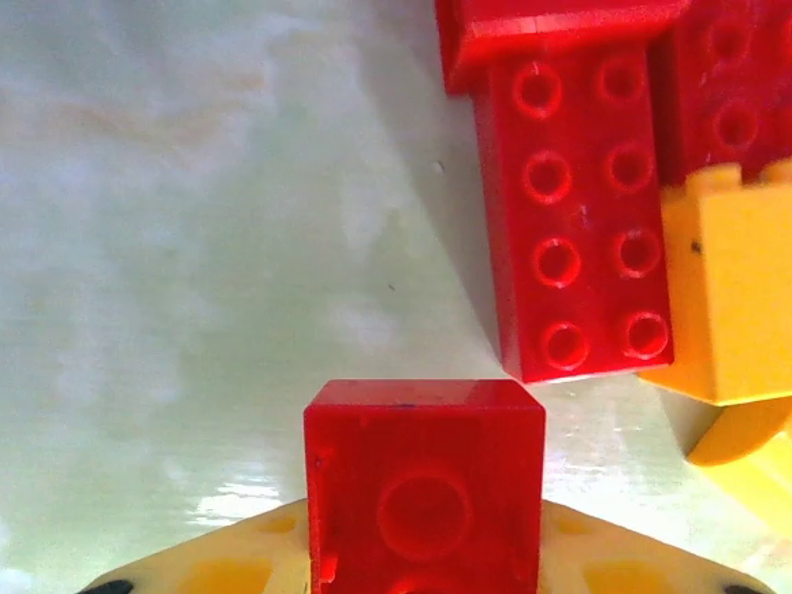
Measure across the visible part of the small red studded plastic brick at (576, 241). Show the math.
Physical size ≈ 6.0 cm
Opposite edges: (557, 58), (590, 374)
Size in pixels = √((590 - 557)² + (374 - 58)²) = 318 px
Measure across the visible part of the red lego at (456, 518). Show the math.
Physical size ≈ 2.8 cm
Opposite edges: (309, 518), (539, 518)
Size in pixels = 539 - 309 = 230 px
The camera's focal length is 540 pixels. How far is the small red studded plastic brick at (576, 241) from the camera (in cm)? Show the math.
Depth = focal length × physical size / size in pixels = 540 × 6.0 / 318 = 10.2 cm
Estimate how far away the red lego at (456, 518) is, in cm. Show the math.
Depth = focal length × physical size / size in pixels = 540 × 2.8 / 230 = 6.6 cm
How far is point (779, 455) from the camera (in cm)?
11.3
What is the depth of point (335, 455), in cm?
6.5
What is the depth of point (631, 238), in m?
0.104
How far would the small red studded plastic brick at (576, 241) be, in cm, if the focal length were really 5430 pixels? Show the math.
Depth = focal length × physical size / size in pixels = 5430 × 6.0 / 318 = 102.5 cm
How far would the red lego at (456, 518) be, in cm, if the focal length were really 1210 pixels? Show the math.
Depth = focal length × physical size / size in pixels = 1210 × 2.8 / 230 = 14.7 cm
